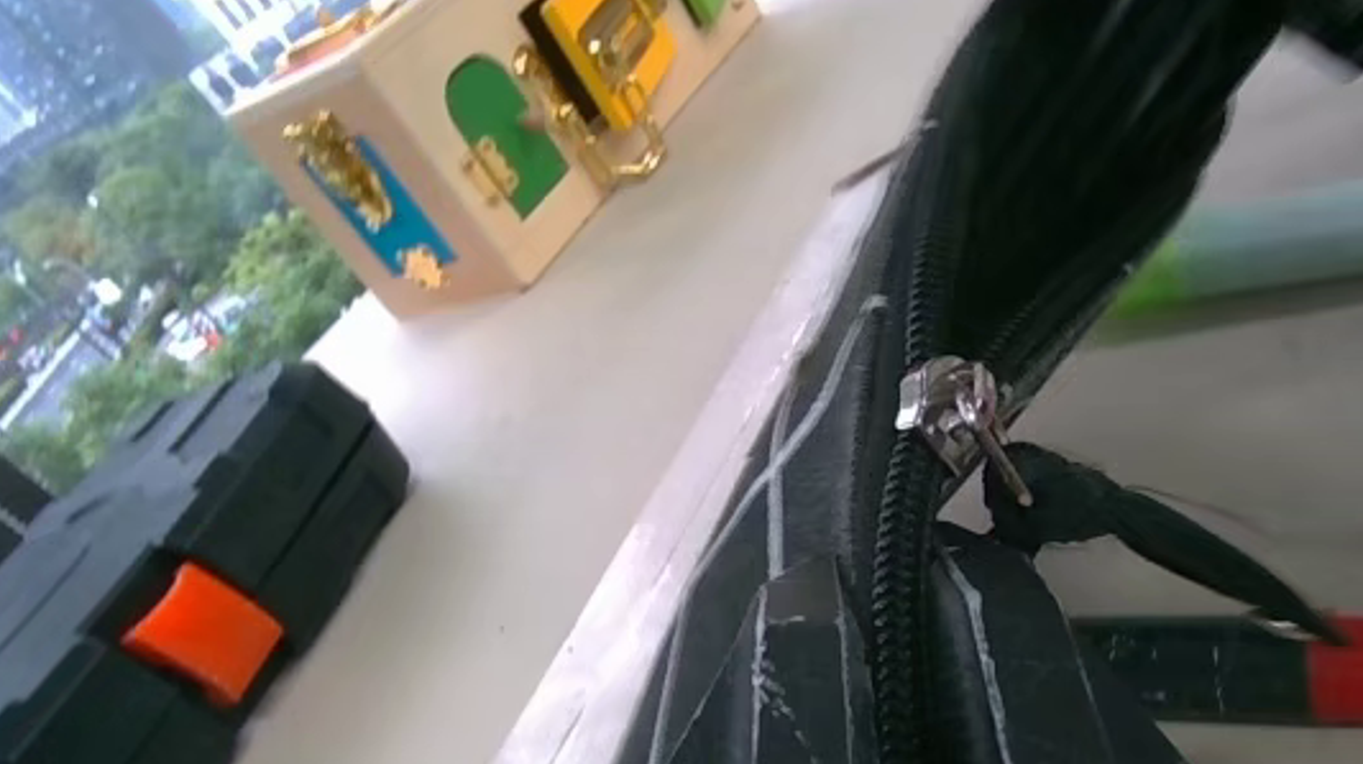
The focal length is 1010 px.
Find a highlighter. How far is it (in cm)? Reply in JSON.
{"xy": [1328, 231], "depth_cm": 22.5}
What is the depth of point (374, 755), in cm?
27.7
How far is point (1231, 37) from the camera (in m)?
0.144
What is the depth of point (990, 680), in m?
0.068
